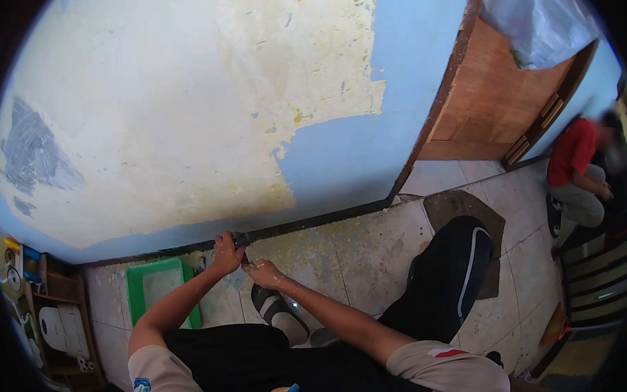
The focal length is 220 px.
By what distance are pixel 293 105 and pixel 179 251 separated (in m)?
0.857

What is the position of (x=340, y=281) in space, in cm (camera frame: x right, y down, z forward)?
(10.0, 31.4, 74.5)

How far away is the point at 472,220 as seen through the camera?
324mm

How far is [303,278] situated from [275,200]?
358 mm

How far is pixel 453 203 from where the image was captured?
831 millimetres

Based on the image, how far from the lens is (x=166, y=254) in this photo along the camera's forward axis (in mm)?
772

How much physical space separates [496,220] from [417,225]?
49.3cm

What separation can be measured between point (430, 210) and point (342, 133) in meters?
0.660

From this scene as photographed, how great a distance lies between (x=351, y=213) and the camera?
2.717 feet

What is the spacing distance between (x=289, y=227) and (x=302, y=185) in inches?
12.31

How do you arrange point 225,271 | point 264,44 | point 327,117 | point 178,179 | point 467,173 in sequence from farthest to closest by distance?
1. point 467,173
2. point 225,271
3. point 178,179
4. point 327,117
5. point 264,44

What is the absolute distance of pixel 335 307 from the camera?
43.2 centimetres

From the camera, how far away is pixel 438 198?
84.6 cm

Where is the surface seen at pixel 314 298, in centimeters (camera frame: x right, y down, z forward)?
(0.2, 23.6, 45.7)

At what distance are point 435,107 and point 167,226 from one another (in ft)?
2.526

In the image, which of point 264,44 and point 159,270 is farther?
point 159,270

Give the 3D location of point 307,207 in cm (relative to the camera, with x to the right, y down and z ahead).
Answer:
(-1.7, 3.5, 65.0)

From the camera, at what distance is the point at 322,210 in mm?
698

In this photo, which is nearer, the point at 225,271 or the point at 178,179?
the point at 178,179

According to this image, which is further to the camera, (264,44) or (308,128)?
(308,128)

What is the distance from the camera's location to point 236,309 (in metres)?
0.708

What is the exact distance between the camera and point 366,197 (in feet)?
2.279

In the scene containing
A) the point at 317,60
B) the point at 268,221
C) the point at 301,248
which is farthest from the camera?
the point at 301,248
